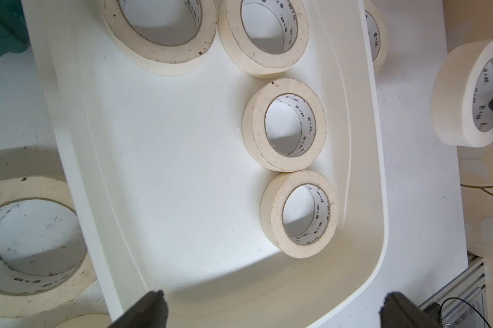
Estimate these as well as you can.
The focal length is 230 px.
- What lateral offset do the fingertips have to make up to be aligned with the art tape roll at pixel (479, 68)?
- 0.221 m to the right
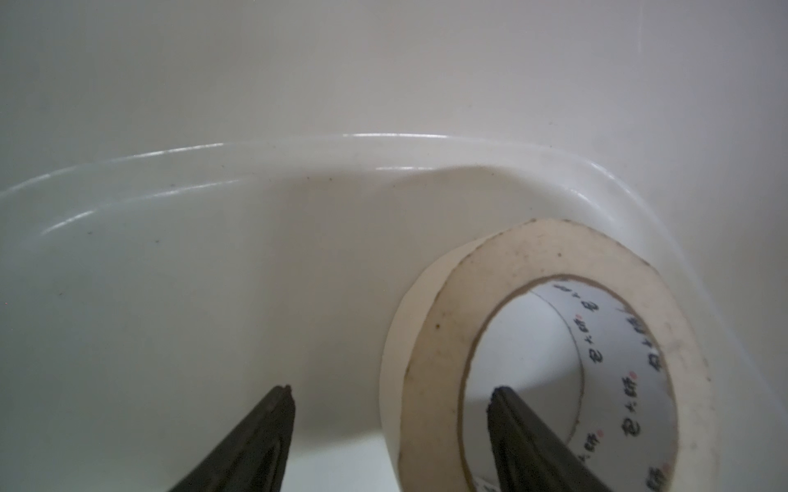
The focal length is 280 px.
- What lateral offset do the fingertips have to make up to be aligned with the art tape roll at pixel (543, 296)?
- 0.069 m to the right
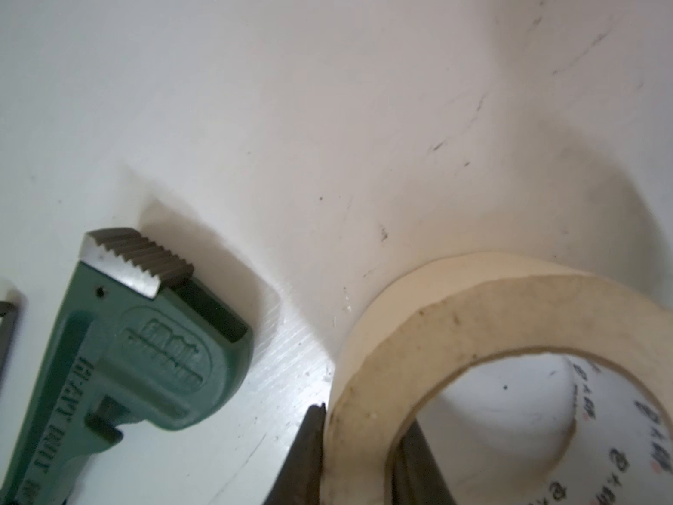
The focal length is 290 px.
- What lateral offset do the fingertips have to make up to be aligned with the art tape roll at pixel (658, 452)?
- 0.087 m to the right
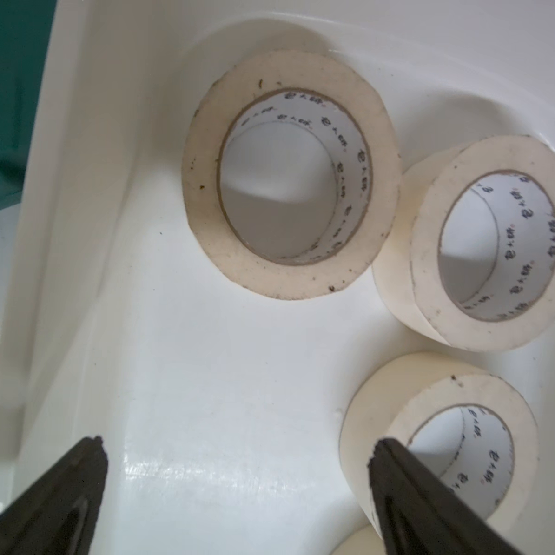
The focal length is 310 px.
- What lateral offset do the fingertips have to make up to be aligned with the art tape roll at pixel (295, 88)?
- 0.027 m to the right
